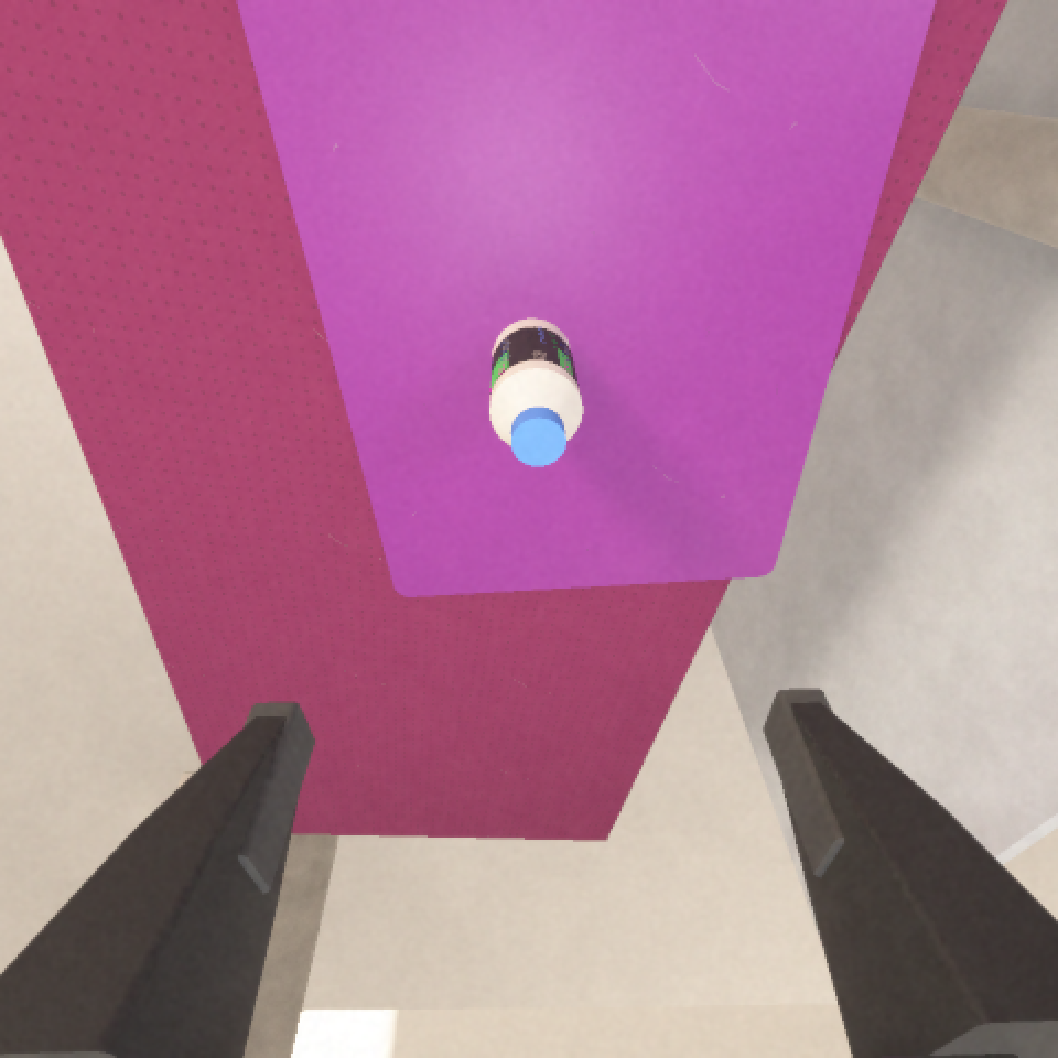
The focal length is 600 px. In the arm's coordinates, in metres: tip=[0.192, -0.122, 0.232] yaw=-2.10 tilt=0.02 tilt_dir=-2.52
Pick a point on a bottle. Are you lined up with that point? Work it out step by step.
Bottle: pixel (534, 391)
Where the gripper would land: (518, 267)
Error right in the picture: about 0.006 m
Error up in the picture: about -0.040 m
Picture right, in the arm's axes = (cos(yaw), sin(yaw)) = (cos(-2.10), sin(-2.10)) = (-0.505, -0.863)
Picture up, in the arm's axes = (-sin(yaw), cos(yaw)) = (0.863, -0.505)
Move = error right * picture right + error up * picture up = 0.006 * (-0.505, -0.863) + (-0.040) * (0.863, -0.505) = (-0.038, 0.015) m
New position = tip + move = (0.192, -0.122) + (-0.038, 0.015) = (0.154, -0.107) m
Length of the move = sqrt((-0.038)^2 + 0.015^2) = 0.041 m
Lined up (within 0.02 m)? 0.041 >= 0.02, so no
